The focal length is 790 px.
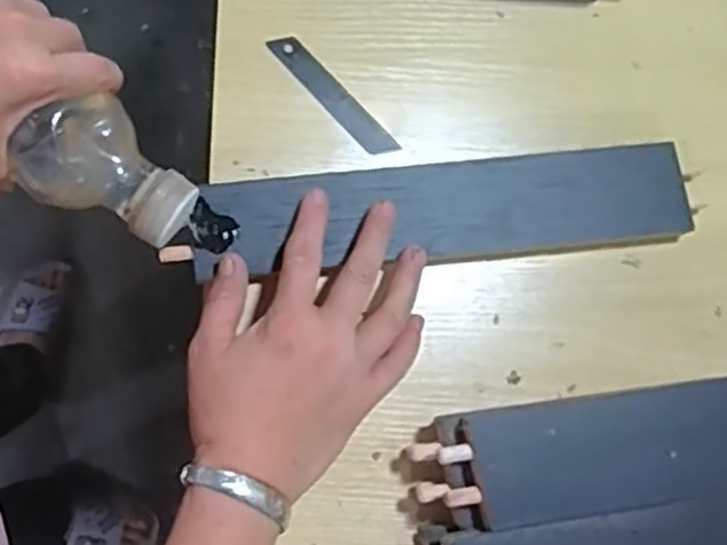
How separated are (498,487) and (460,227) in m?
0.142

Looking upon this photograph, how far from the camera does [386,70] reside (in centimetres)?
49.2

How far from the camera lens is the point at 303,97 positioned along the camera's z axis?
1.563 feet

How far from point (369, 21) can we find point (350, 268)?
169 mm

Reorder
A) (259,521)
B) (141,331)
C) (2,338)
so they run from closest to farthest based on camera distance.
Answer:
1. (259,521)
2. (2,338)
3. (141,331)

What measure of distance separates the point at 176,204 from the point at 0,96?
0.338 feet

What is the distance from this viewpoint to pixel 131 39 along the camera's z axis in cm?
134.3

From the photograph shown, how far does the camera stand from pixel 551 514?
0.415 meters

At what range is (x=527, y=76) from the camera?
507 millimetres

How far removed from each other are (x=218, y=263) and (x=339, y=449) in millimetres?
119

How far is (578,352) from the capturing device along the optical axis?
47.9cm

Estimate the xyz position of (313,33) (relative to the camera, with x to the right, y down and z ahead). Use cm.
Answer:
(-3.2, -14.8, 48.3)

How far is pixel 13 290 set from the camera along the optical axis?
1.211 metres

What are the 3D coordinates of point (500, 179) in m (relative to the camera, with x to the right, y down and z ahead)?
(0.076, -0.055, 0.471)

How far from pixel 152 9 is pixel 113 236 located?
0.415m

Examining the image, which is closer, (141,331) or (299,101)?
(299,101)

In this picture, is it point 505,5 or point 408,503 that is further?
point 505,5

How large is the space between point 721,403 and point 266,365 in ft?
0.766

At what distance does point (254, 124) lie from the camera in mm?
469

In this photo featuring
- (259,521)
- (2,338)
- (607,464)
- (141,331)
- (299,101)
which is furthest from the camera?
(141,331)

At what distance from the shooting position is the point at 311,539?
0.434 metres

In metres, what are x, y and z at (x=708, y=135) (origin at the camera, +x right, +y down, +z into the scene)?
(0.209, -0.086, 0.527)
